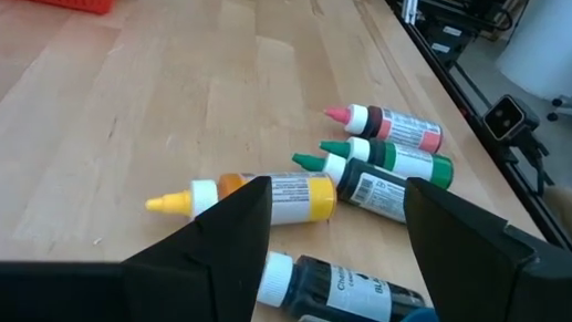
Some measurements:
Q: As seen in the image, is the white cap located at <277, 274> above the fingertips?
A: No.
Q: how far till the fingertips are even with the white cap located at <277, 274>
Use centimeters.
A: Roughly 6.5 centimeters ahead of the tips.
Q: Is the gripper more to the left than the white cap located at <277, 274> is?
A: No
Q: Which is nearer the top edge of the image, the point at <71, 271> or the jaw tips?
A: The jaw tips are closer to the top edge than the point at <71, 271>.
